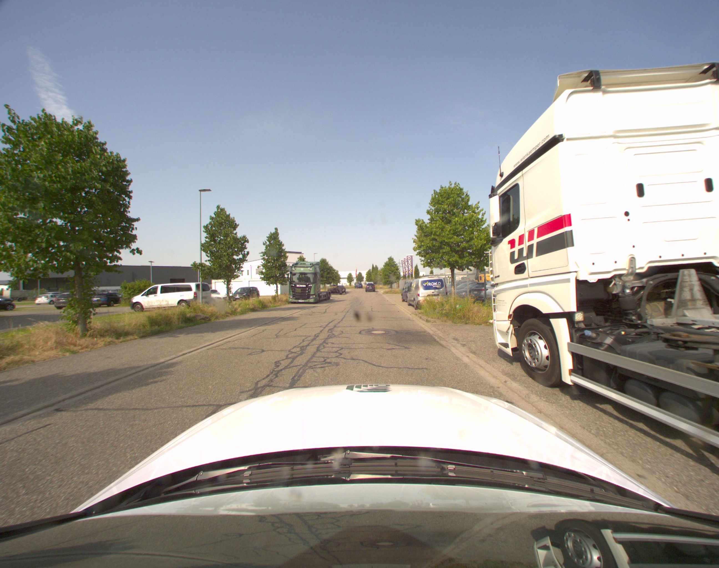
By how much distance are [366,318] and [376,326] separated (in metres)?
2.53

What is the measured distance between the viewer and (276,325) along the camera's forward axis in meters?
11.0

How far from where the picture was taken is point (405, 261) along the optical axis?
155ft

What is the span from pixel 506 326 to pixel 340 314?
1014 centimetres

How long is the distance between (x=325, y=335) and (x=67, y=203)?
732cm

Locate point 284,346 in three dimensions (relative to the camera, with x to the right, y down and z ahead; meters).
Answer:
(-2.01, 1.60, 6.76)

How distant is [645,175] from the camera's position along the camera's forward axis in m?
3.19

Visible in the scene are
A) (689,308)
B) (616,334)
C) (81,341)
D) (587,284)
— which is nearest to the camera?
(616,334)

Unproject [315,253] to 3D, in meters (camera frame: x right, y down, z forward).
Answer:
(-10.15, -5.94, 55.87)

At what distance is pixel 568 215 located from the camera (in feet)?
10.4

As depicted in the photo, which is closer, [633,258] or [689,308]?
[633,258]

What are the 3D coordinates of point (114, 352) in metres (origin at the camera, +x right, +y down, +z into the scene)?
(-6.08, 1.69, 6.53)

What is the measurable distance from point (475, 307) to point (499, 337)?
446 cm

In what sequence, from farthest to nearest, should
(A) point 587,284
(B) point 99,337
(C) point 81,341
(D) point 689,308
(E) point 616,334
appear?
(B) point 99,337
(C) point 81,341
(D) point 689,308
(A) point 587,284
(E) point 616,334

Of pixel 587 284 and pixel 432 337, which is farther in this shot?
pixel 432 337

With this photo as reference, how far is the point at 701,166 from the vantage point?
10.5 ft

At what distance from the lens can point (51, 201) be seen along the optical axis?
6579 millimetres

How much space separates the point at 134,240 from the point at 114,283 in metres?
92.2

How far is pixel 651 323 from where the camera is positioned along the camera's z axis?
3021mm

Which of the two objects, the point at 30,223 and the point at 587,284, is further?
the point at 30,223

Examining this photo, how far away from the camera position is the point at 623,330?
2993mm

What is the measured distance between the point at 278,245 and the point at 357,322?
1481 centimetres

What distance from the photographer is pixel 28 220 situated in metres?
6.23
